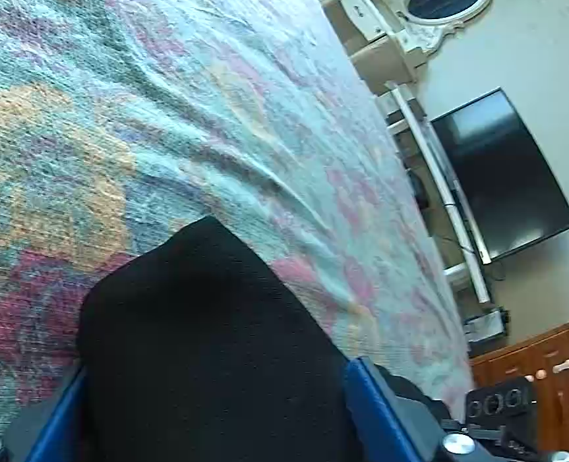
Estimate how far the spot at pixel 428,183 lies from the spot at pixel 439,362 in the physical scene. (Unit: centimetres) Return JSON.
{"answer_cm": 152.2}
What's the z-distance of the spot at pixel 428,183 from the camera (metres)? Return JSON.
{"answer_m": 1.831}
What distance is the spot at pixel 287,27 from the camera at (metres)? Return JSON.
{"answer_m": 0.503}
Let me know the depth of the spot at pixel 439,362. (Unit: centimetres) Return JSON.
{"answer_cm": 44.1}
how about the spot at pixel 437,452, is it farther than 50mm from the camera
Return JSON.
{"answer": true}
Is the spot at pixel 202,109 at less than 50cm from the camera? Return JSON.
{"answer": true}
